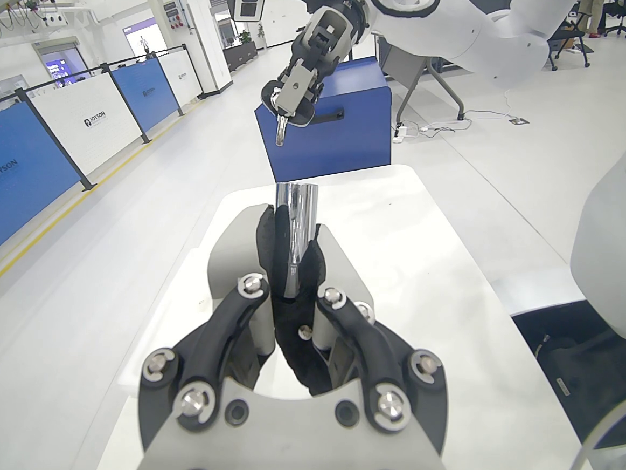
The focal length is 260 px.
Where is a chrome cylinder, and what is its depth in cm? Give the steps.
Pixel: (297, 199)
Opposite edges: (290, 298), (297, 183)
Size in pixels = sqrt((297 - 290)^2 + (298 - 183)^2) = 115 px
Actual size ≈ 5.1 cm
Distance = focal length * actual size / size in pixels = 260 * 5.1 / 115 = 11.5 cm
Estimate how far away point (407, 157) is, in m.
2.023
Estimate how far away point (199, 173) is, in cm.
262.1
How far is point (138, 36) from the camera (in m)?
5.151
